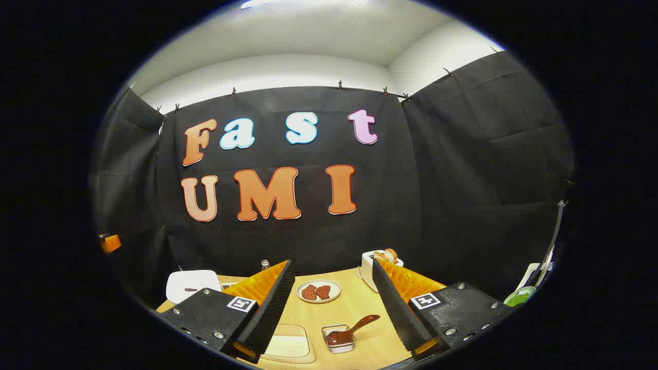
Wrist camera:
Give the pixel coordinates of the white toaster. (368, 269)
At which pixel can you see a plate, and how far away, in inches? (318, 291), 22.1 inches
what is distance of the surface at (370, 116) to the camera
I need it in inches. Tell me briefly. It's about 38.7 inches away.
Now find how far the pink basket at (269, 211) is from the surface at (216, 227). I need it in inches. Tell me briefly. I can't find the pink basket in this picture.
What distance separates the surface at (342, 282) from the camera? I need it in inches. Tell me briefly. Roughly 25.1 inches from the viewpoint.
